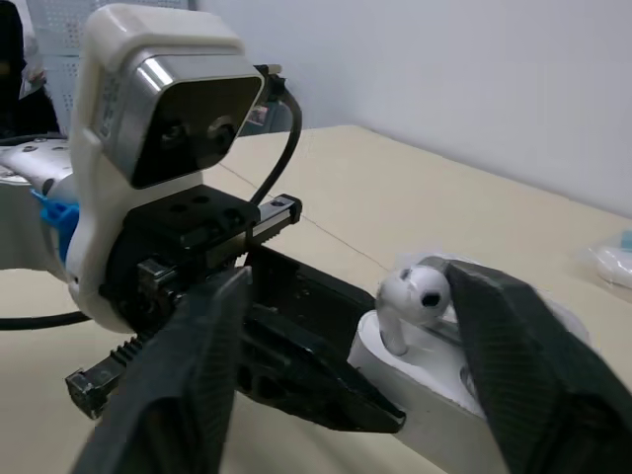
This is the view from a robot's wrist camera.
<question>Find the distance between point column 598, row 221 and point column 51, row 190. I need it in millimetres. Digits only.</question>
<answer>580</answer>
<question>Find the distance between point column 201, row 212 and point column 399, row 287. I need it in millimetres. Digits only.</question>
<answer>73</answer>
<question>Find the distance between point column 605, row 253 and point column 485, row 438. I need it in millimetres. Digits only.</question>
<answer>394</answer>
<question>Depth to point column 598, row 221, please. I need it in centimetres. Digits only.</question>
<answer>49</answer>
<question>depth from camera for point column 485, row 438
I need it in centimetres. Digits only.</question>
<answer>9</answer>
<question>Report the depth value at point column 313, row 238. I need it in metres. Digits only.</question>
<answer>0.42</answer>
